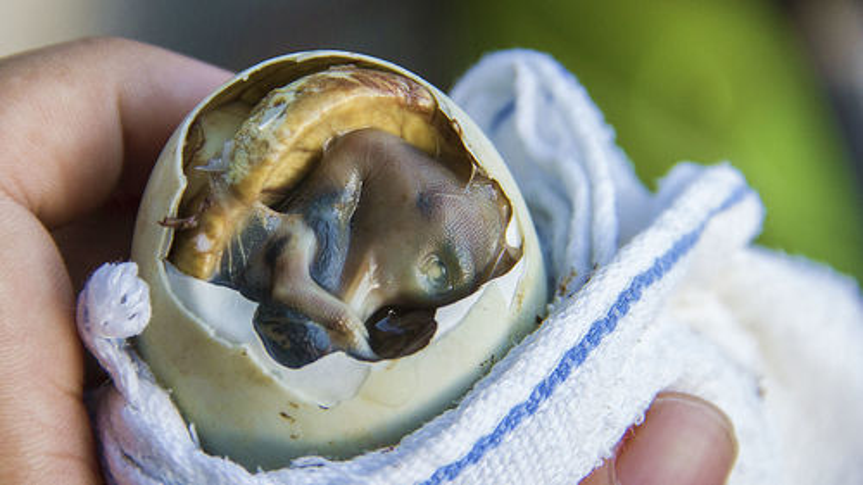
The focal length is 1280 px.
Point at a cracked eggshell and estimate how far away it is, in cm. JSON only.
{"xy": [330, 384], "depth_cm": 15.0}
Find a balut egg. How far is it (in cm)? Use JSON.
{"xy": [330, 259], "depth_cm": 16.2}
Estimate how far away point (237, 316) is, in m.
0.151
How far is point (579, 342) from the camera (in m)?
0.159
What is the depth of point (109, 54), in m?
0.193
